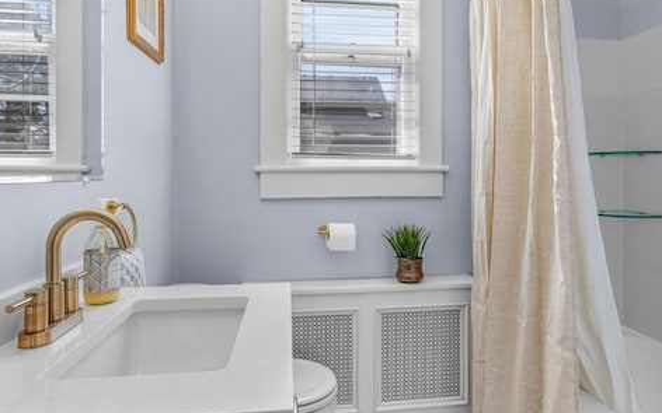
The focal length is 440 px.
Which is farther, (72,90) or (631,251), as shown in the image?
(631,251)

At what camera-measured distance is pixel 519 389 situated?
4.33 ft

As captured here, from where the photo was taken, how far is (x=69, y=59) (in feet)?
3.07

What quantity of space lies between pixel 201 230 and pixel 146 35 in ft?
2.63

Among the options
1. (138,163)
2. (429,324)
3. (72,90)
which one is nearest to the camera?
(72,90)

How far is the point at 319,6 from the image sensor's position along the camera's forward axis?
187cm

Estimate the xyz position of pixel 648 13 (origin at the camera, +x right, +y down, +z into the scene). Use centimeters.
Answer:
(141, -86, 183)

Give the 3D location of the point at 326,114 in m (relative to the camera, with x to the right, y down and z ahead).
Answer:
(-0.02, -0.41, 1.92)

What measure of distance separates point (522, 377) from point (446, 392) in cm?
58

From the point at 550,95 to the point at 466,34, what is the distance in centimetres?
91

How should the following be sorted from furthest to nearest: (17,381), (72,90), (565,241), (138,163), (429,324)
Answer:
(429,324), (138,163), (565,241), (72,90), (17,381)

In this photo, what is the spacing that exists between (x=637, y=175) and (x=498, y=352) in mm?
1132

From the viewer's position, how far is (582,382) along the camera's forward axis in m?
1.23

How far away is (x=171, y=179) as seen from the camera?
6.00 ft

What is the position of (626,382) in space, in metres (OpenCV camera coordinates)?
(0.80, 0.48, 1.18)

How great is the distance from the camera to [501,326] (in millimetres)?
1437

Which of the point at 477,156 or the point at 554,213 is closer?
the point at 554,213

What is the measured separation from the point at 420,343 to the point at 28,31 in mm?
1618

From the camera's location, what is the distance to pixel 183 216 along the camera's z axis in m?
1.87

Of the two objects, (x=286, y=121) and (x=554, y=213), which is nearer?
(x=554, y=213)

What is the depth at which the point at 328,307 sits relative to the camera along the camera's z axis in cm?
177

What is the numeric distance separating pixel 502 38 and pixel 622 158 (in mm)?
1043

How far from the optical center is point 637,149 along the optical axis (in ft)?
6.26
